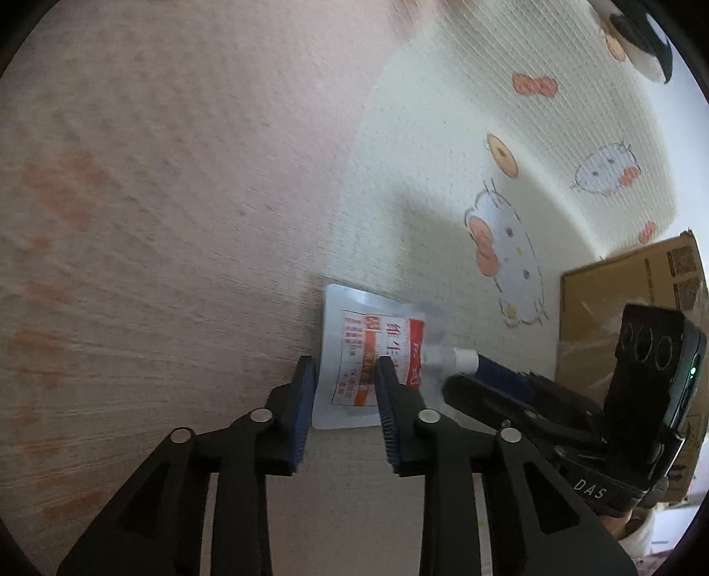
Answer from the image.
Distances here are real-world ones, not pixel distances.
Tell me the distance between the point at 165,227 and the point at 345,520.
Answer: 7.6 inches
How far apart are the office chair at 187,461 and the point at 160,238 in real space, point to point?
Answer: not found
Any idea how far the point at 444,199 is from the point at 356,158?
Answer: 2.9 inches
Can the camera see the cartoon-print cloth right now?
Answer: yes
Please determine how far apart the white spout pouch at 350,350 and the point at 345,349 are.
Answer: 0.1 inches
